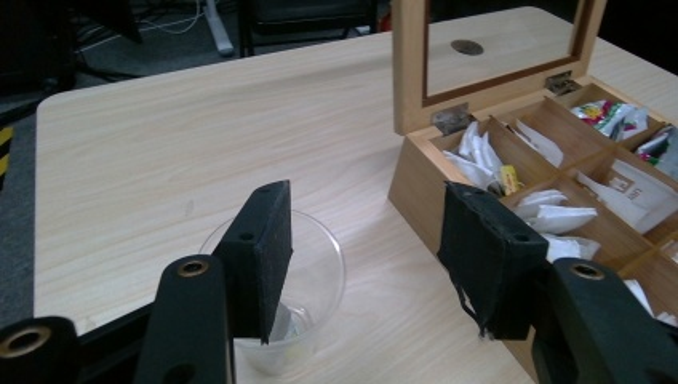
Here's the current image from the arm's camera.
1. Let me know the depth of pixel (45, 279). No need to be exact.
25 cm.
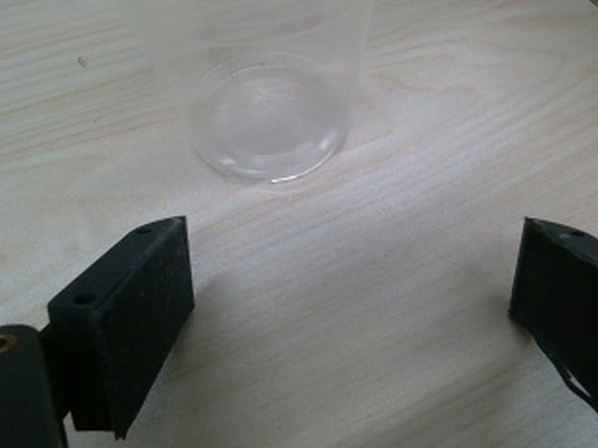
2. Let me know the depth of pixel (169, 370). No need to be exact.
10 cm.
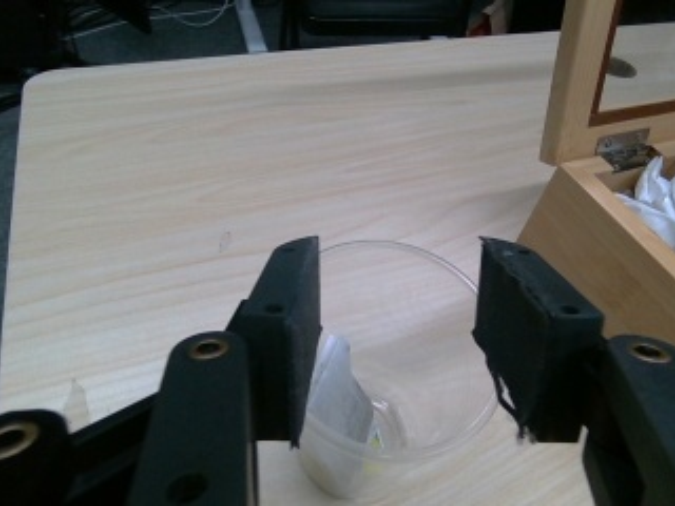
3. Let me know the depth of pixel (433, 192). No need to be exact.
32 cm.
